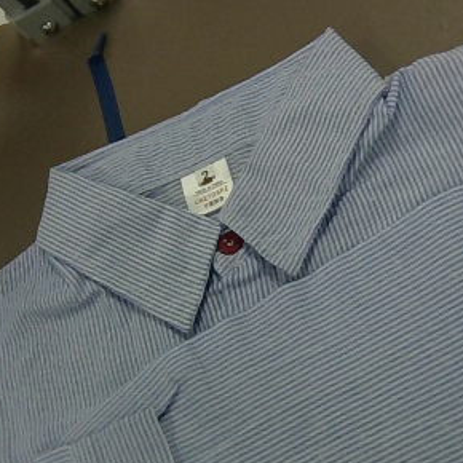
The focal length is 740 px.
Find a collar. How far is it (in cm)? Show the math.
Pixel: (286, 126)
Edge pixels: (80, 270), (361, 128)
Apparent span = √((361 - 80)² + (270 - 128)²) = 315 px
Real span ≈ 15.5 cm
Depth = focal length · real span / apparent span = 740 · 15.5 / 315 = 36.4 cm
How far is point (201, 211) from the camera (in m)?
0.366
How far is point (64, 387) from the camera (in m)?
0.362
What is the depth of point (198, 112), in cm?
38.2
